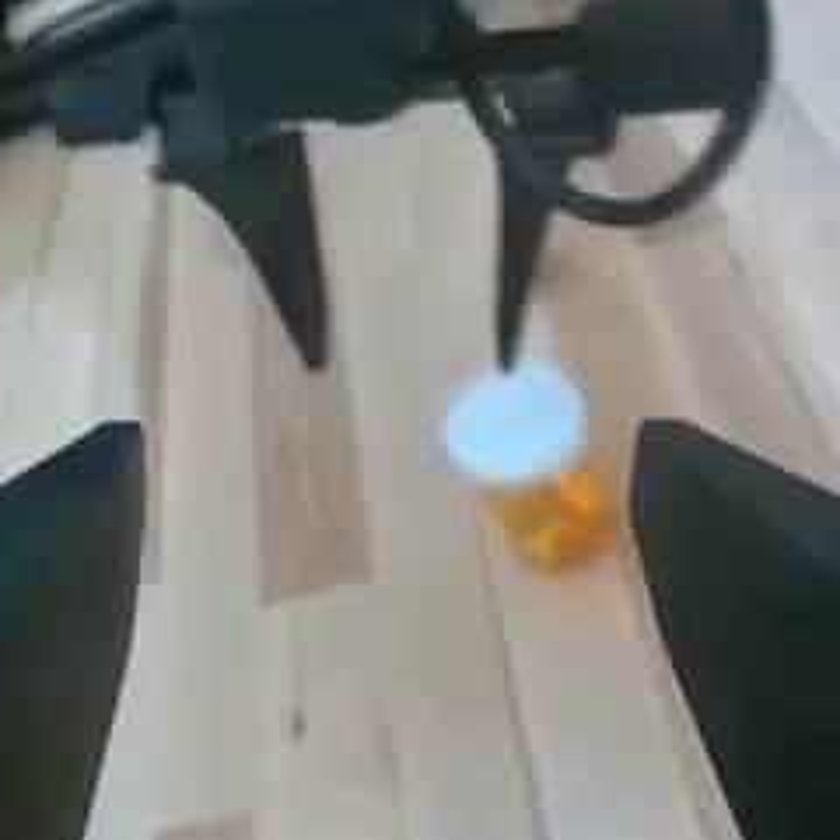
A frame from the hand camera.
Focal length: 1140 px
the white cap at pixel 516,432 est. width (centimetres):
4.5
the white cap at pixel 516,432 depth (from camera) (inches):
14.1
